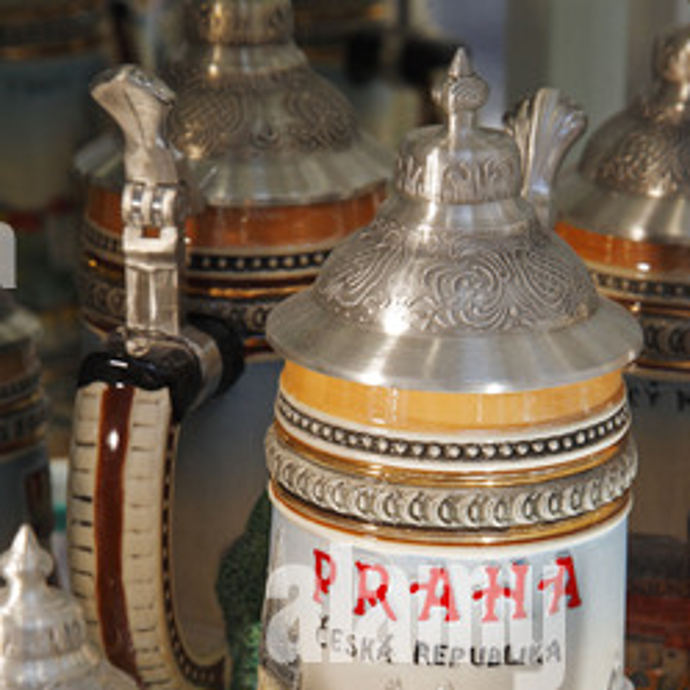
**Question:** How far from the camera would you say the stein handle at (x=145, y=428) is? In centimeters, please.
**Answer:** 96.7 centimeters or so.

**Question:** What's the depth to the decorative lid finial at (x=461, y=95)? In centimeters, please.
**Answer:** Somewhere near 89.0 centimeters.

**Question:** Let me know the depth of the point at (x=461, y=491). In centimeters, please.
**Answer:** 88.5 centimeters, roughly.

**Question:** How far away from the viewer does the point at (x=31, y=658) sit? In centimeters, please.
**Answer:** Roughly 83.3 centimeters from the viewpoint.

**Question:** From the camera, how far is the point at (x=538, y=550)? In centimeters, please.
**Answer:** Depth: 89.5 centimeters.

